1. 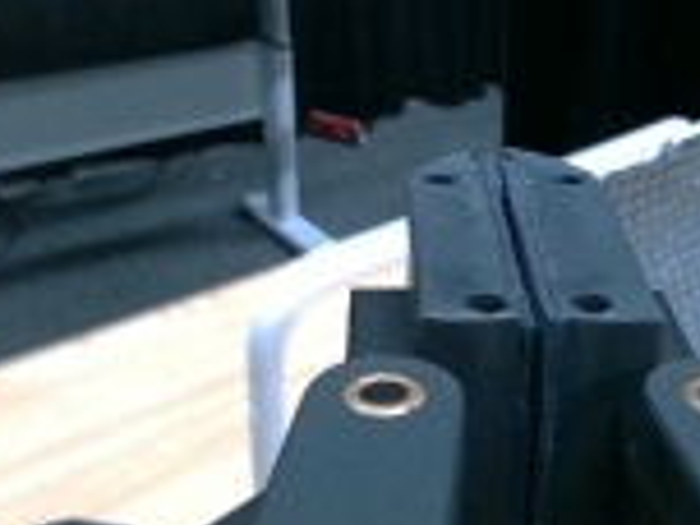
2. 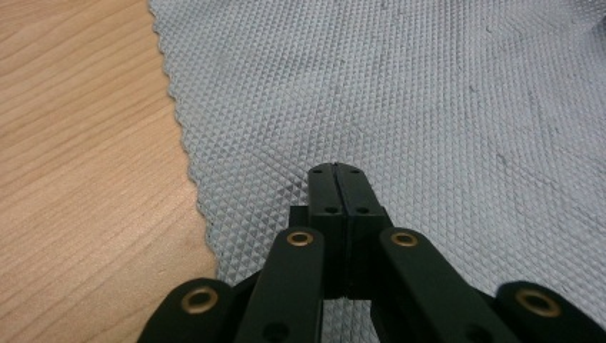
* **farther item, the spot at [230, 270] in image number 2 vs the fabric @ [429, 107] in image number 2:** The fabric @ [429, 107] in image number 2
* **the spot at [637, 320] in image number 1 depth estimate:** 0.08 meters
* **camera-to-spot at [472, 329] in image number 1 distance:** 0.08 meters
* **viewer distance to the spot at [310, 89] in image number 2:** 0.17 meters
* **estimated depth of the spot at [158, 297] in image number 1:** 1.77 meters
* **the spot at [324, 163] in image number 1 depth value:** 2.30 meters
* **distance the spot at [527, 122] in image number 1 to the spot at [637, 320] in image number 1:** 1.57 meters
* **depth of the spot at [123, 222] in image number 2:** 0.14 meters
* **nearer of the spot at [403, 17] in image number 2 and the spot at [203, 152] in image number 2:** The spot at [203, 152] in image number 2
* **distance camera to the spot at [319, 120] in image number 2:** 0.16 meters
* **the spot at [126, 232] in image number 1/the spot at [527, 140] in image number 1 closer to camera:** The spot at [527, 140] in image number 1
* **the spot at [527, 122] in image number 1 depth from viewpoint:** 1.60 meters
